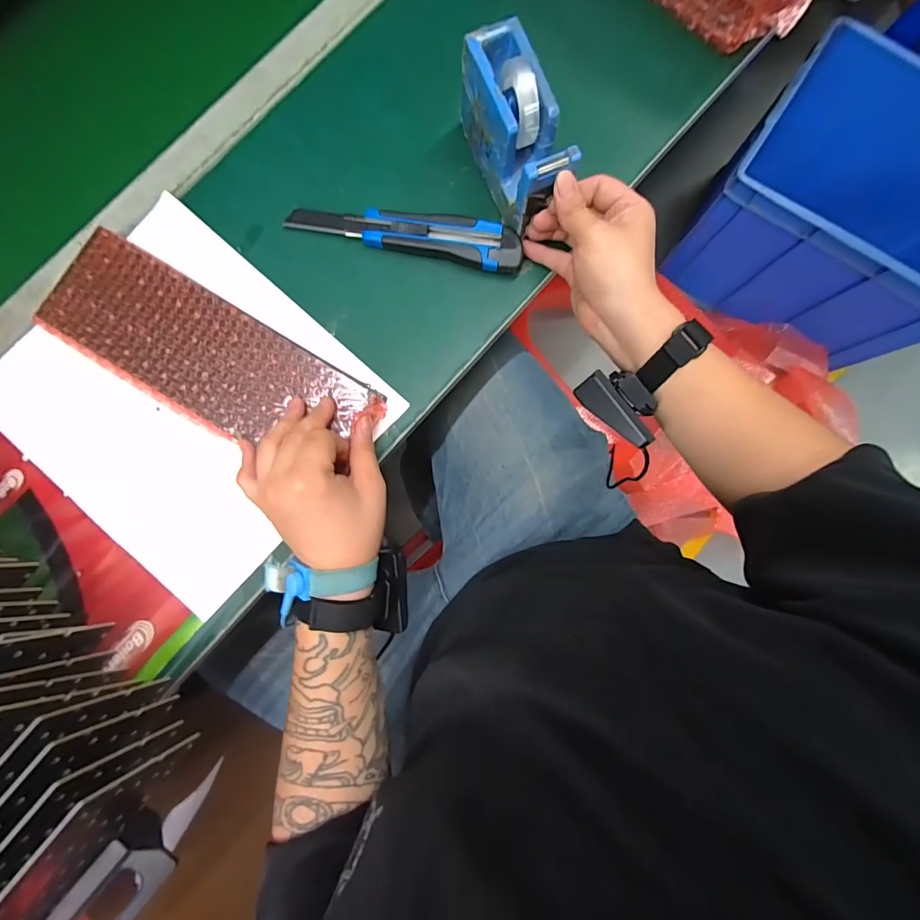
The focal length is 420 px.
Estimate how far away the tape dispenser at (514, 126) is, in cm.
35.2
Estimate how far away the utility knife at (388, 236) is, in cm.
38.0
